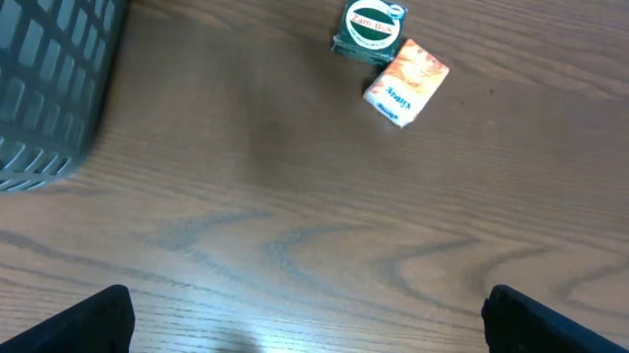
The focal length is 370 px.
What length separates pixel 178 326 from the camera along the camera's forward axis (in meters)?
0.329

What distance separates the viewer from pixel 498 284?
1.230ft

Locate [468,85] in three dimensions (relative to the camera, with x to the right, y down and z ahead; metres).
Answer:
(0.168, -0.099, 0.401)

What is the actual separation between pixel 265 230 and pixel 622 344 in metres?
0.390

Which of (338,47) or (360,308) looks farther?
(338,47)

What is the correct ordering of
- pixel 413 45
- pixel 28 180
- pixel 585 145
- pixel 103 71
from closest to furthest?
pixel 28 180, pixel 103 71, pixel 413 45, pixel 585 145

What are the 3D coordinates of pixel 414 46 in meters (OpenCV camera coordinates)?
(0.100, -0.130, 0.367)

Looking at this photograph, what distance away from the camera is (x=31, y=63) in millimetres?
214

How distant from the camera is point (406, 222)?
37.1cm

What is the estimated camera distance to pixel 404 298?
1.181 feet

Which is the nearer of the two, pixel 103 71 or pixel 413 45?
pixel 103 71

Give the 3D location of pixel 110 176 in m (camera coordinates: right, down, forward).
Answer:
(-0.194, 0.000, 0.339)

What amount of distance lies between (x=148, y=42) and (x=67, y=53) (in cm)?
11.9

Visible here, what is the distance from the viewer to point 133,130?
1.141 feet

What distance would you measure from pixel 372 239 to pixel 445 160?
0.114 metres

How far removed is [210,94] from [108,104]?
98 millimetres

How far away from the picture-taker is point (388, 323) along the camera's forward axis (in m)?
0.355

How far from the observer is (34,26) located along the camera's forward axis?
0.209 m

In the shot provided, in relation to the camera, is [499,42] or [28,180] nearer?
[28,180]

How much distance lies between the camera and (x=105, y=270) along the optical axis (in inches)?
12.90

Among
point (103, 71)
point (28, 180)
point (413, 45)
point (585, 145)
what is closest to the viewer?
point (28, 180)

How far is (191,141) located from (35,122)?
0.450 ft

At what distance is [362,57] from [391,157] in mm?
108
